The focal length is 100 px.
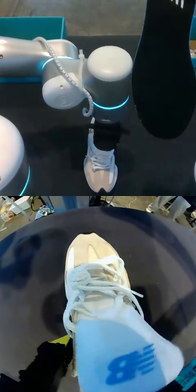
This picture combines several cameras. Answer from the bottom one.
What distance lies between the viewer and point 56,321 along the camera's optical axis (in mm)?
178

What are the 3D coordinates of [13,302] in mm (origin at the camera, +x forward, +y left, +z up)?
(170, 204, -19)

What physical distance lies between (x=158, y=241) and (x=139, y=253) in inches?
3.42

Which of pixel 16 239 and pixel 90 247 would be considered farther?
pixel 16 239

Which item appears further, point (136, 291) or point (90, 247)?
point (136, 291)

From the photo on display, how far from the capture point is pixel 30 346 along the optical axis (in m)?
0.172

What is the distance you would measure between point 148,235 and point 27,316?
355 mm

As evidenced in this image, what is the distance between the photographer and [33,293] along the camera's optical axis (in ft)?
0.573

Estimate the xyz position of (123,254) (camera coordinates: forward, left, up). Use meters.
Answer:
(0.190, -0.054, 0.083)

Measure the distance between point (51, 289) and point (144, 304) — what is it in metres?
0.193

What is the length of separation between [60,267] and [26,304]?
0.113m

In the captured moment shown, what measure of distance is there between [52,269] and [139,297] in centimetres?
18.7

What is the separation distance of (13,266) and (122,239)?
0.270 metres

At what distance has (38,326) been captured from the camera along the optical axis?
0.175 meters

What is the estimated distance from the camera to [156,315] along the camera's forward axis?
0.640 ft

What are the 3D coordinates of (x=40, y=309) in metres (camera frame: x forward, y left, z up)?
(0.176, 0.120, -0.031)

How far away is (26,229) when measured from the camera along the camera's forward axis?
17.0 cm

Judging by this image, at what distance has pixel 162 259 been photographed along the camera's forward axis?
198 millimetres

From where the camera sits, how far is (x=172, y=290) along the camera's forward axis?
0.200 metres

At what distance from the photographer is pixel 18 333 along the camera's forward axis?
0.170 meters
